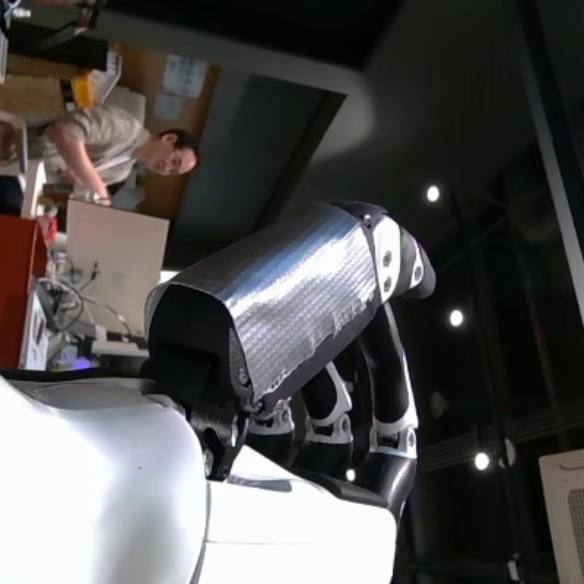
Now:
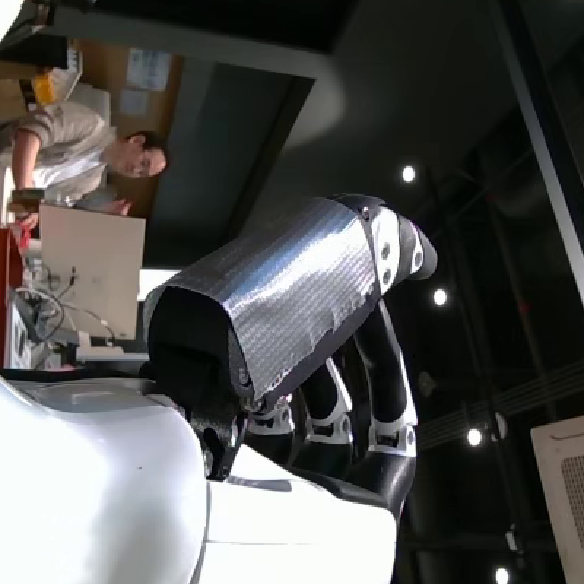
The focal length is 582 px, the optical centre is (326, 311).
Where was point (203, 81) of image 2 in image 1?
[237, 90]
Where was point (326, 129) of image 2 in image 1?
[354, 144]
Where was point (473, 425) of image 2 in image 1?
[482, 449]
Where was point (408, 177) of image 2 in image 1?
[432, 197]
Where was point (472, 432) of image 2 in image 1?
[480, 456]
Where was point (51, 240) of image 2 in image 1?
[77, 234]
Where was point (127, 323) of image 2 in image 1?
[141, 320]
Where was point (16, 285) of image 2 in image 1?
[39, 275]
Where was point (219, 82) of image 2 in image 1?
[253, 93]
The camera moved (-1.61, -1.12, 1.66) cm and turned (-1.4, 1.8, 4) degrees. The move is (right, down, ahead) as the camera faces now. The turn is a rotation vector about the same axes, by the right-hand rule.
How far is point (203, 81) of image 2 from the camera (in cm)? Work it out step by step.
In image 1: (237, 90)
Lens distortion: small
Corrected for the turn = (237, 90) rotated by (1.4, -1.8, -4) degrees = (201, 80)
Parallax in x = 201 − 203 = -2 px, too small to triangulate
Estimated depth ≈ 402.8 cm
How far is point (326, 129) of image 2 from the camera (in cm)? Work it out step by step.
In image 1: (354, 144)
Lens distortion: small
Corrected for the turn = (354, 144) rotated by (1.4, -1.8, -4) degrees = (324, 128)
Parallax in x = 324 − 326 = -2 px, too small to triangulate
Estimated depth ≈ 412.3 cm
